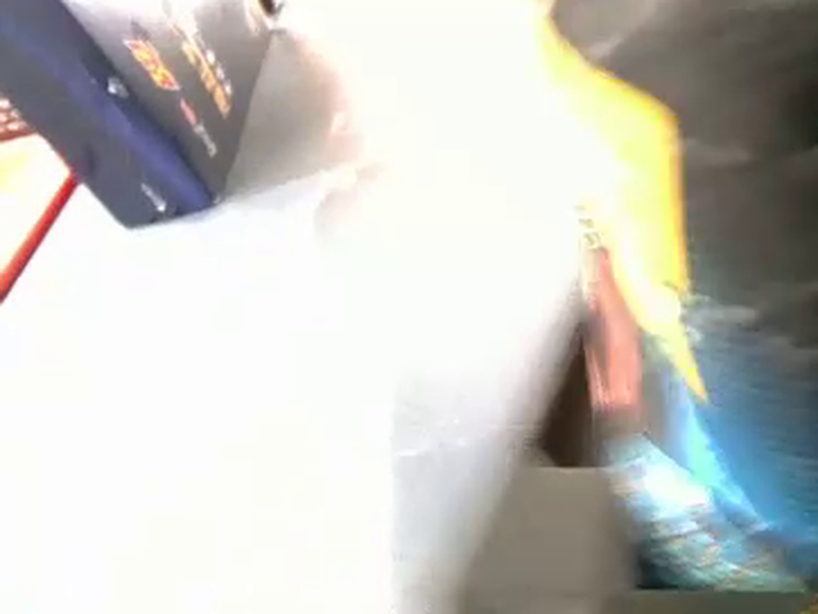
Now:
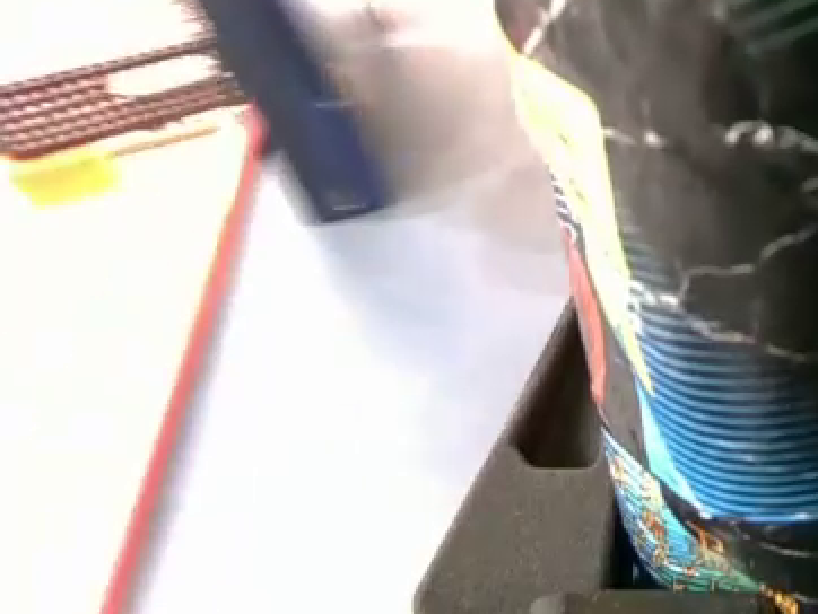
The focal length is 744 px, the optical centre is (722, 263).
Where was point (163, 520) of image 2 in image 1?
out of view
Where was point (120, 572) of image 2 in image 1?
out of view
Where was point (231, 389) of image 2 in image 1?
out of view
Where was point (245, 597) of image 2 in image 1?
out of view
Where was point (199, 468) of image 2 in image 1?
out of view
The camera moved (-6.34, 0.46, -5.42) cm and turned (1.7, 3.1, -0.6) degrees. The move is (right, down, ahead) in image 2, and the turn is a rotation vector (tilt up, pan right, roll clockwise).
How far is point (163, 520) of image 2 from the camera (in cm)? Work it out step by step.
Same point in image 1: out of view, so can't triangulate
Estimated depth ≈ 21.7 cm
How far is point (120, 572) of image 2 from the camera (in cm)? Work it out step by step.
Same point in image 1: out of view, so can't triangulate
Estimated depth ≈ 20.7 cm
